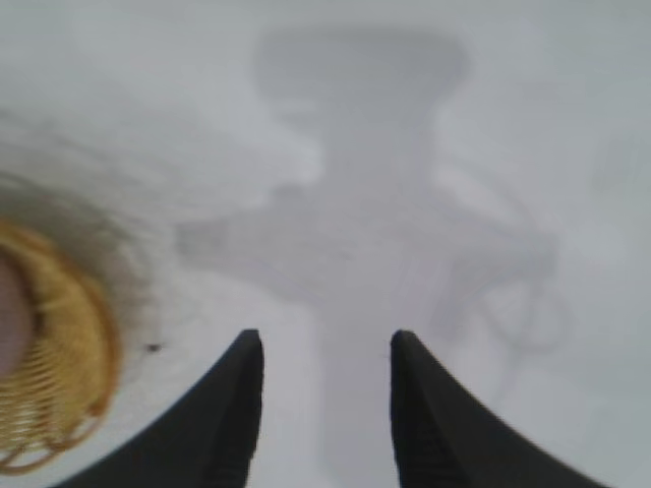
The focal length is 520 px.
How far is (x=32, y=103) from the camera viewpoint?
0.23m

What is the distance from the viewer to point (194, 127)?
0.22 m

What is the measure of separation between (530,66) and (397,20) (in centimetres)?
5.6

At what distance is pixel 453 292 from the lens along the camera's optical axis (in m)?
0.23

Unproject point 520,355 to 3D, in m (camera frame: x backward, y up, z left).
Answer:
(-0.234, -0.055, -0.085)

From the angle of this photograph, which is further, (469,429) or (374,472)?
(374,472)

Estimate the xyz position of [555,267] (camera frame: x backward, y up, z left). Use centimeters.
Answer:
(-22.4, -1.5, -9.7)

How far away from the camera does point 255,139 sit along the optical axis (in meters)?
0.22

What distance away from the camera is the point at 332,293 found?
0.766ft

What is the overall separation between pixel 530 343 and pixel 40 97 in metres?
0.24

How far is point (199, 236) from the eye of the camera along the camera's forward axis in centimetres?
23.2

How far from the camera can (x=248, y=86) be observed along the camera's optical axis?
217 millimetres

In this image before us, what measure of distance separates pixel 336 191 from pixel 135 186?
0.287 ft

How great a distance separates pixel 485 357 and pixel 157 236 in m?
0.16

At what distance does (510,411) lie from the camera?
24.1 centimetres

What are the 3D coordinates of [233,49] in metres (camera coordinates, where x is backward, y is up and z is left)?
(-0.215, 0.075, 0.039)

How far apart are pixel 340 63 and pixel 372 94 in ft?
0.06

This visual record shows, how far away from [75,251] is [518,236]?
0.20 meters

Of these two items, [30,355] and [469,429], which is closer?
[469,429]

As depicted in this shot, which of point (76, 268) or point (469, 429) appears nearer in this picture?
point (469, 429)

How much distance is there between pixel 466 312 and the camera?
0.23 m
